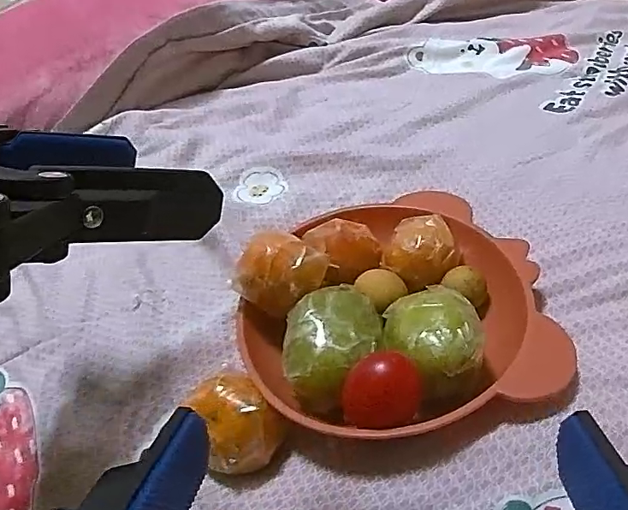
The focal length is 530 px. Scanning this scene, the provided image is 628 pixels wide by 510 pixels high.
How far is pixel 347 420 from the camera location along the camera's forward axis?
193mm

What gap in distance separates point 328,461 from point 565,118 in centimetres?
30.3

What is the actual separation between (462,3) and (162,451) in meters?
0.61

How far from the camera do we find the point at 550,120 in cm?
35.3

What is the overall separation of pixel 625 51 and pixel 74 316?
55.3 cm

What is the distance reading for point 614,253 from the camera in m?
0.24

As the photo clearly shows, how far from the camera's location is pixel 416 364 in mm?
194

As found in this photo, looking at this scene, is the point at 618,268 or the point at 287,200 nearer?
the point at 618,268

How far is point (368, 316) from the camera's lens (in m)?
0.22

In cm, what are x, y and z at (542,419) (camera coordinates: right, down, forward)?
(8.6, 6.3, 18.0)

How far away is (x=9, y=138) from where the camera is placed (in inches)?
6.97

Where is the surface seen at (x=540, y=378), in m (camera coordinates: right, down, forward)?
(0.085, 0.047, 0.182)

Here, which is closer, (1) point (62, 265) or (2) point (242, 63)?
(1) point (62, 265)

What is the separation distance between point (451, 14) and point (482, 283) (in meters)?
0.46

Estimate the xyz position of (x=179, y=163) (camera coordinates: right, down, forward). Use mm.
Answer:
(-100, -68, 375)

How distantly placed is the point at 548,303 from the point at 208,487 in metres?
0.17

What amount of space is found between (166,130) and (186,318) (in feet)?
0.72

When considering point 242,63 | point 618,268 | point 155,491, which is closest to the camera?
point 155,491

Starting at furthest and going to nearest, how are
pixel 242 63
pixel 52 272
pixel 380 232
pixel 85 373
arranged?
pixel 242 63 → pixel 52 272 → pixel 380 232 → pixel 85 373

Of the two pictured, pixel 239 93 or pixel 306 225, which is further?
pixel 239 93

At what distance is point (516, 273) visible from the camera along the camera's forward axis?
231 millimetres

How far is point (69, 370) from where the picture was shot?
25.9 centimetres

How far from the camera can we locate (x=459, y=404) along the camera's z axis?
0.648 ft
